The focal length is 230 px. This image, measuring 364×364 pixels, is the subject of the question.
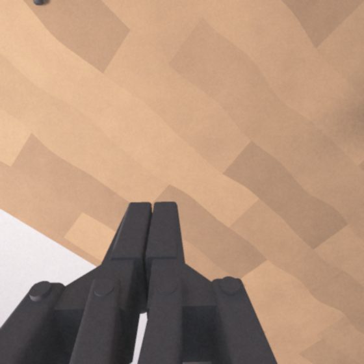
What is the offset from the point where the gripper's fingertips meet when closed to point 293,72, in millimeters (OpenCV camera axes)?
(117, -123, 118)

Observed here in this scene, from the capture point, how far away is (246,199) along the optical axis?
26.7cm

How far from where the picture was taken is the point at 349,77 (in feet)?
0.723

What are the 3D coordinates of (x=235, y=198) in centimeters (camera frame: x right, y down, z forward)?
(6.1, 1.9, 26.7)

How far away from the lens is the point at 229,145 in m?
0.244

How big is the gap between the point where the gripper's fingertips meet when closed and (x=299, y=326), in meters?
0.360

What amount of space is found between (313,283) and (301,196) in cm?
13.6

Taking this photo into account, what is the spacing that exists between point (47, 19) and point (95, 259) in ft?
0.852

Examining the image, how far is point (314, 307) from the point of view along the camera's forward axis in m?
0.328

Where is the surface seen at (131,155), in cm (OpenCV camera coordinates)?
(-5.4, -2.8, 24.8)

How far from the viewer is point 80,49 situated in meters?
0.212

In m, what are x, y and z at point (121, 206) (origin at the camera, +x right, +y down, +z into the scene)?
(-0.071, 0.028, 0.271)

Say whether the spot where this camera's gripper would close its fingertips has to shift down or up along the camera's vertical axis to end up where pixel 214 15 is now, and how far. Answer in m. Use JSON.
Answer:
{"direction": "up", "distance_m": 0.165}

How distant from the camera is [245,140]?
242mm

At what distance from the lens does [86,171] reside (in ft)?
0.838

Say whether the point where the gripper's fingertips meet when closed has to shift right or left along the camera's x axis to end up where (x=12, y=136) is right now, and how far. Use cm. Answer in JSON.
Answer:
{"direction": "left", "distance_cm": 16.4}

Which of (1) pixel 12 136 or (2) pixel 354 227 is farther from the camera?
(2) pixel 354 227

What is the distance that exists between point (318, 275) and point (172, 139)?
0.263 meters

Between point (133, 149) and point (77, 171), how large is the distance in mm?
67

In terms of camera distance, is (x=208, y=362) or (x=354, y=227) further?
(x=208, y=362)

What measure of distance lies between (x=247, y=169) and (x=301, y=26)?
0.449 feet

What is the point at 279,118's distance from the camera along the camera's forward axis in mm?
234

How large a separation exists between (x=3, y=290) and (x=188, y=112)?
1.496 meters

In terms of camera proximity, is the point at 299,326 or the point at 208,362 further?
the point at 208,362

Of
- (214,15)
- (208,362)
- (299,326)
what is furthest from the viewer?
(208,362)

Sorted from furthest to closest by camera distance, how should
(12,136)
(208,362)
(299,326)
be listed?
(208,362) → (299,326) → (12,136)

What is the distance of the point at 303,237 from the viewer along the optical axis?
0.286m
